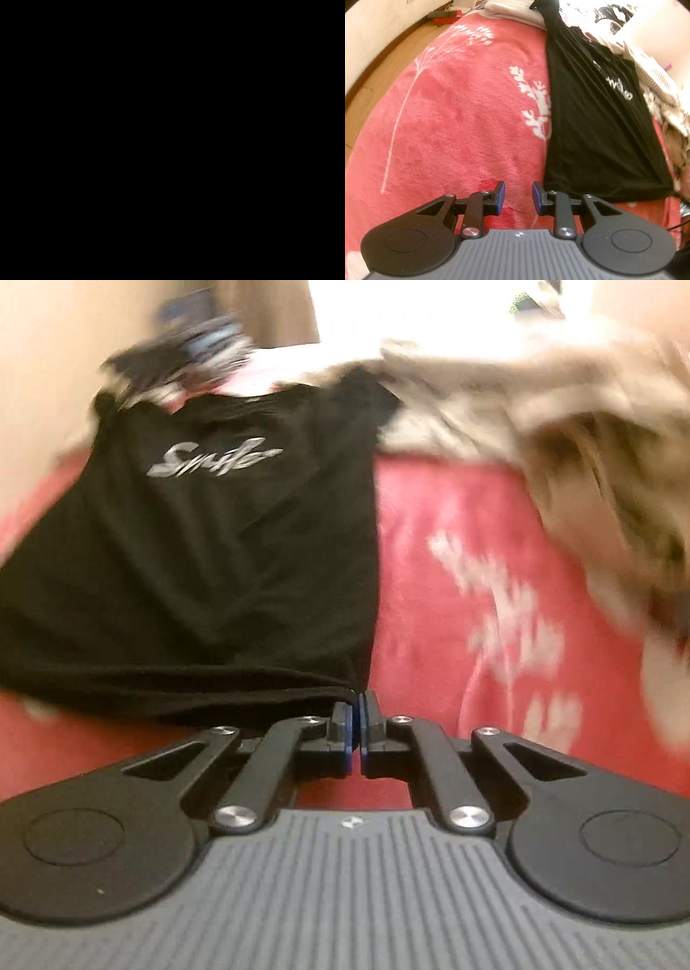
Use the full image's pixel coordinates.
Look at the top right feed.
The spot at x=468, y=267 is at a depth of 41 millimeters.
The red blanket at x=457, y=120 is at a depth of 181 millimeters.
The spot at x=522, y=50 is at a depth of 280 millimeters.
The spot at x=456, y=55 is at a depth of 219 millimeters.
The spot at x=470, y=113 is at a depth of 191 millimeters.
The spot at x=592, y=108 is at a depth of 283 millimeters.
